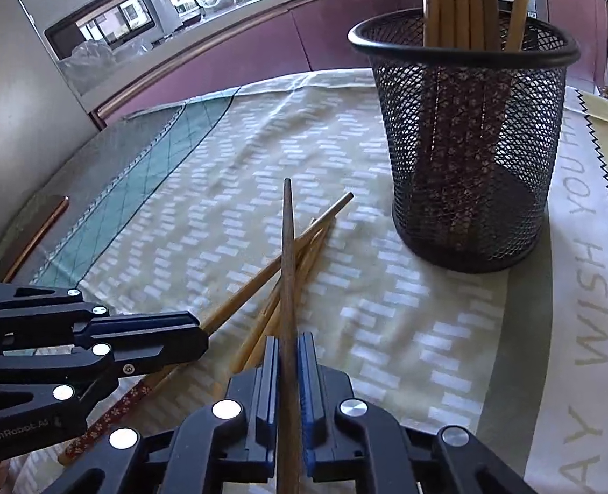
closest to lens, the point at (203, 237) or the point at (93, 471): The point at (93, 471).
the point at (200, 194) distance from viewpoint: 9.3 inches.
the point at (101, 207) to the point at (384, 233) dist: 10.9 inches.
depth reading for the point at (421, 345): 4.7 inches.
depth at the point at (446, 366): 4.3 inches.
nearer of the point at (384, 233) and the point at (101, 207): The point at (384, 233).
